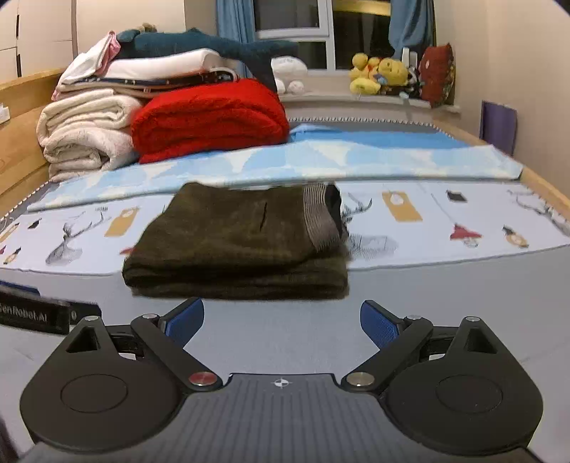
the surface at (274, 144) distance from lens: 0.889 m
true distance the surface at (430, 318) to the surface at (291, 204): 0.263 m
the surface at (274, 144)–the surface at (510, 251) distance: 0.778 m
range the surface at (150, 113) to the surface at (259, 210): 0.676 m
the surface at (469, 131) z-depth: 1.121 m
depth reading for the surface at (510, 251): 0.362 m
